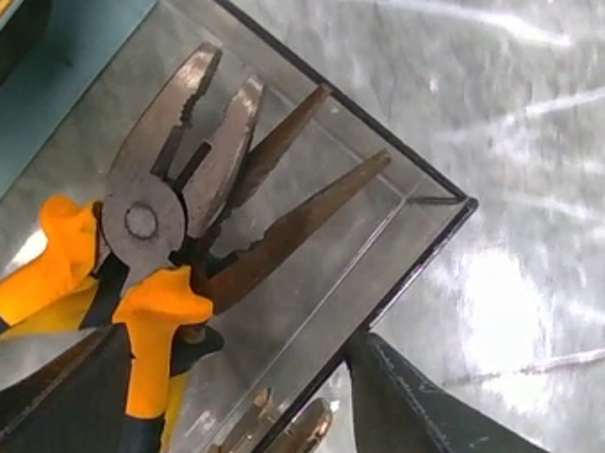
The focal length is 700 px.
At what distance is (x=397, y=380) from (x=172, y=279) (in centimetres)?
8.0

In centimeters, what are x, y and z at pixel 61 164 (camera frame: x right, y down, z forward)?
(-7.5, -1.9, 21.5)

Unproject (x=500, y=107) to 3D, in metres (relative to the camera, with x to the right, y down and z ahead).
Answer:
(0.060, -0.036, 0.219)

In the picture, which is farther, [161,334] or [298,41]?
[298,41]

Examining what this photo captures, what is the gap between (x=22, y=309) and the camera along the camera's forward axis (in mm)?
185

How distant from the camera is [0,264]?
0.708ft

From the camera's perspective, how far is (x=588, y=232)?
8.69 inches

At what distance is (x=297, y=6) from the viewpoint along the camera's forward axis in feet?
0.710

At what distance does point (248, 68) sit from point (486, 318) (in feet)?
0.351

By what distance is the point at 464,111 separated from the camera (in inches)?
8.61

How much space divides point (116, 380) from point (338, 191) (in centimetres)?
9.2

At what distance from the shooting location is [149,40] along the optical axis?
214 mm

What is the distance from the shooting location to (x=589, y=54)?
0.219 meters

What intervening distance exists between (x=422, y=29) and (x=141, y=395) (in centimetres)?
13.6

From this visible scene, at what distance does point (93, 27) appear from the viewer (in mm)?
211

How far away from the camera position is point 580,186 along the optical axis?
220mm

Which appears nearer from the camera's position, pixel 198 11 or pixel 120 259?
pixel 120 259

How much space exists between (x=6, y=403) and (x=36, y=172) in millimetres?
133

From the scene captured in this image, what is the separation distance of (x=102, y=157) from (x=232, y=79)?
0.047 m

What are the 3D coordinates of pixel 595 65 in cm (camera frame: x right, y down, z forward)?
(8.9, -4.9, 21.9)
